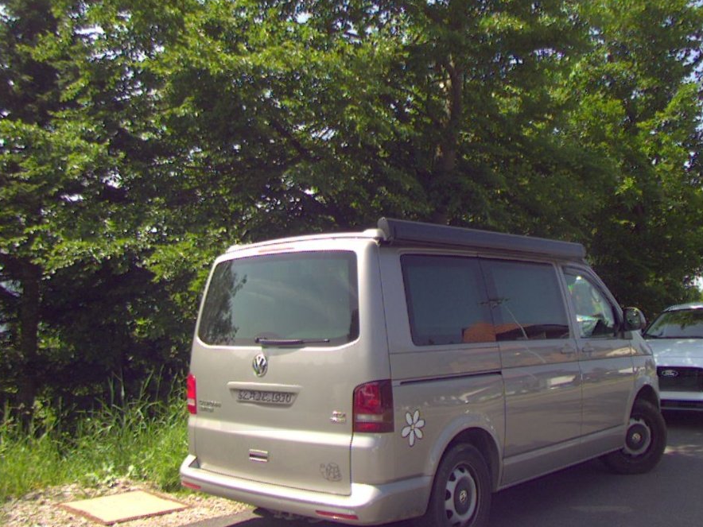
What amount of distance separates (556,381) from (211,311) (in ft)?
8.30

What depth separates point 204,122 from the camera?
31.9 feet

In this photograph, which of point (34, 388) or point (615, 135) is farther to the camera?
point (615, 135)

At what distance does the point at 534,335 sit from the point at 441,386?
1.25 m

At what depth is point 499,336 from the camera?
5347mm

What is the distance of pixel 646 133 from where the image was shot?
15.5m

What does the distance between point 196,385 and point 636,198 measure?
12.0m

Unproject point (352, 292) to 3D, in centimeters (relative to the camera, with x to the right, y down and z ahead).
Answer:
(0, 17, 460)

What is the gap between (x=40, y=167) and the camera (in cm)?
1011

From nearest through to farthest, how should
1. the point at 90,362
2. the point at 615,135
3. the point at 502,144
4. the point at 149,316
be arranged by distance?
the point at 149,316, the point at 502,144, the point at 90,362, the point at 615,135

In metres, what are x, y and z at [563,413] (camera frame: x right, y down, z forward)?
(1.57, 1.08, 5.91)

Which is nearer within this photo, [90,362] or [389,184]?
[389,184]

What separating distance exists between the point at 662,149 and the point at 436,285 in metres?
13.0

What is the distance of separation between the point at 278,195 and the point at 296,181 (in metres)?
0.64

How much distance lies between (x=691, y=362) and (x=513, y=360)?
5273 mm

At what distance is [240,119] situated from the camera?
9.44 m

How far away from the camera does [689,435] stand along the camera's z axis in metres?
9.26

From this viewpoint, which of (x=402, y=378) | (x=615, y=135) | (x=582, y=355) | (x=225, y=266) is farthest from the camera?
(x=615, y=135)

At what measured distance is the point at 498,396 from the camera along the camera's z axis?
5.13 metres

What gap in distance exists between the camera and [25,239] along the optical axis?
970 centimetres

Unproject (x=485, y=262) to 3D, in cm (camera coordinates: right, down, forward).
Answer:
(91, 0, 544)

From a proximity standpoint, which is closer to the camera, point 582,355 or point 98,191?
point 582,355

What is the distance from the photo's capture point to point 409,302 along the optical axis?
465 cm
